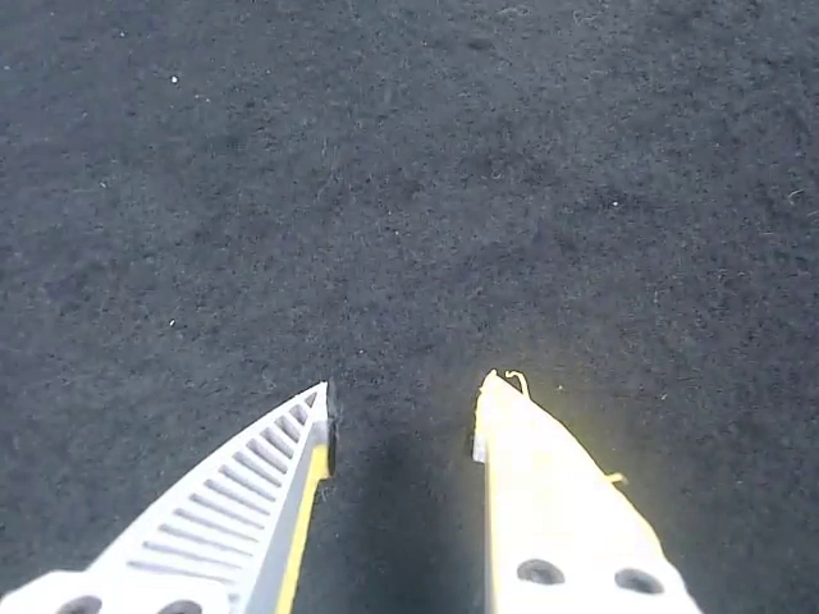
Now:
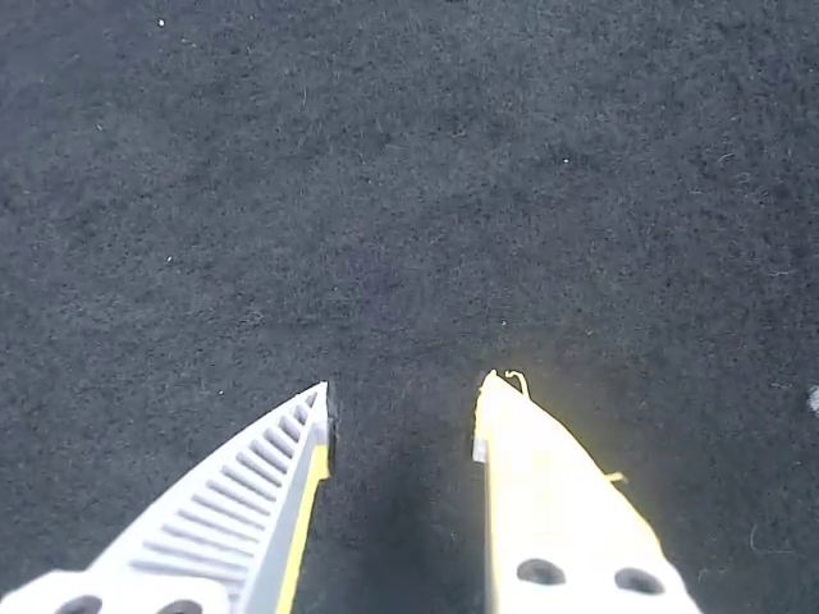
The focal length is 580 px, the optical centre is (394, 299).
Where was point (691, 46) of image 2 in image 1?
[740, 82]
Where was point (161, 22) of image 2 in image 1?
[175, 79]
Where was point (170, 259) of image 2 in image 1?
[173, 322]
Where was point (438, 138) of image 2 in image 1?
[471, 185]
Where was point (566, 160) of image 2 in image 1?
[615, 203]
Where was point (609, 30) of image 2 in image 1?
[648, 70]
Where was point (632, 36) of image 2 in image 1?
[674, 75]
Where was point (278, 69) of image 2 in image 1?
[296, 121]
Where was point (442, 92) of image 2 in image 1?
[473, 138]
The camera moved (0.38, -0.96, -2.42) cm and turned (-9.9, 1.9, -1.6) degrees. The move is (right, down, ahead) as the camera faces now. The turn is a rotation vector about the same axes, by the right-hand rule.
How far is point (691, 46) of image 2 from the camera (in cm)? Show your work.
Match in image 1: (740, 82)
Lens distortion: small
With the camera's turn undone = (740, 82) rotated by (9.9, -1.9, 1.6) degrees = (749, -25)
Disparity in y = -25 − 46 = -71 px
Pixels from centre = -25 − 299 = -324 px
Depth = (focal length × move down − pixels from centre × move ahead) ÷ disparity = (580 × (-0.96) − (-324) × (-2.42)) ÷ (-71) = (-556.8 − 784.08) ÷ (-71) = -1340.88 ÷ (-71) = 18.9 cm
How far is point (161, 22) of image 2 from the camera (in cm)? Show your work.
Match in image 1: (175, 79)
Lens distortion: small
With the camera's turn undone = (175, 79) rotated by (9.9, -1.9, 1.6) degrees = (140, -56)
Disparity in y = -56 − 22 = -78 px
Pixels from centre = -56 − 299 = -355 px
Depth = (focal length × move down − pixels from centre × move ahead) ÷ disparity = (580 × (-0.96) − (-355) × (-2.42)) ÷ (-78) = (-556.8 − 859.1) ÷ (-78) = -1415.9 ÷ (-78) = 18.2 cm
